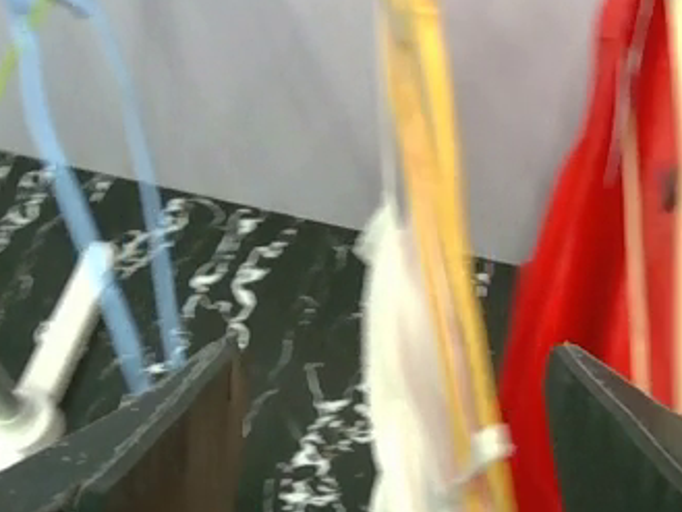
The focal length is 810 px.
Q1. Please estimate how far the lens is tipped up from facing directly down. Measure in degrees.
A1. 37

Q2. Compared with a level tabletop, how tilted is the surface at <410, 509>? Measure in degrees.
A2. 68

